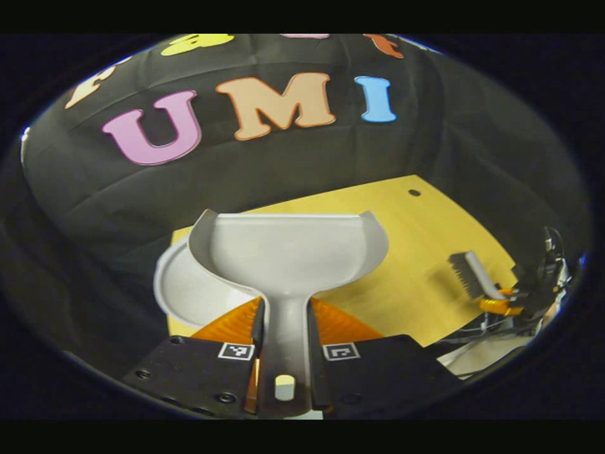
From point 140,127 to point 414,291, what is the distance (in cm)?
82.5

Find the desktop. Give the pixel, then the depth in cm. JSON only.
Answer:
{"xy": [421, 252], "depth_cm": 44.8}

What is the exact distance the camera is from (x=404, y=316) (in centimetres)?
32.9

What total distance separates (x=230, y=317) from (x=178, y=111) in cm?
54.7

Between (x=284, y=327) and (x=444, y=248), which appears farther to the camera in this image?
(x=444, y=248)

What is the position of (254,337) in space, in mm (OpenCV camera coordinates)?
(-23, 61, 81)

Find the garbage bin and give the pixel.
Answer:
(188,293)

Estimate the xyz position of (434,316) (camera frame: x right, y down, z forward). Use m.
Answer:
(0.283, 0.211, 0.311)

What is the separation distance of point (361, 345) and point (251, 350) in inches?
1.87

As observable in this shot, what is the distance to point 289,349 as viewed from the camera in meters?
0.10

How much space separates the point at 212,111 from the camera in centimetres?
39.6

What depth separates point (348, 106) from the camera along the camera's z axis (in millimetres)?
493

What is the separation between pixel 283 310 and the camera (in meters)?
0.12

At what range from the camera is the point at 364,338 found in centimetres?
8.3

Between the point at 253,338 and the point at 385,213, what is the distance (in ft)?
1.91

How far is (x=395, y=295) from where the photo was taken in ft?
1.21

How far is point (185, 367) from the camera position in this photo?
0.150ft

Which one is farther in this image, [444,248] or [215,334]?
[444,248]

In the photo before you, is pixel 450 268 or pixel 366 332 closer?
pixel 366 332
